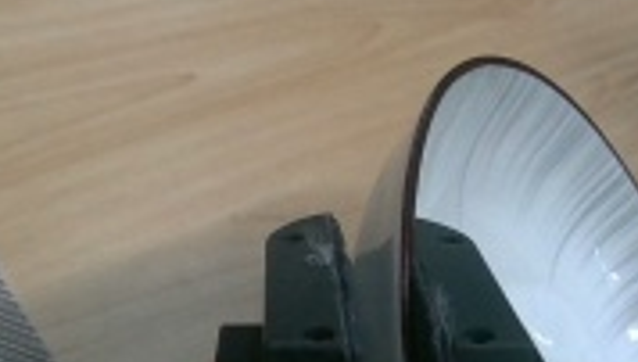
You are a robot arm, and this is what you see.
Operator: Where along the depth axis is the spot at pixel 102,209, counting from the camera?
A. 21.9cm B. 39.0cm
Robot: A
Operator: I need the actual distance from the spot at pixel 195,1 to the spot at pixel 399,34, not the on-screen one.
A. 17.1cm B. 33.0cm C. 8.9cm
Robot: C
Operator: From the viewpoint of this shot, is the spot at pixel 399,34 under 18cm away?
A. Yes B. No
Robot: B
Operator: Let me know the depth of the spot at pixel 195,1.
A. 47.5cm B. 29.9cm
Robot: B
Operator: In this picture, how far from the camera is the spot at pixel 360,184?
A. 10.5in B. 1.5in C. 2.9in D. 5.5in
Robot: A
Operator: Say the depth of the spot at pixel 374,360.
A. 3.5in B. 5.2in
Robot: A
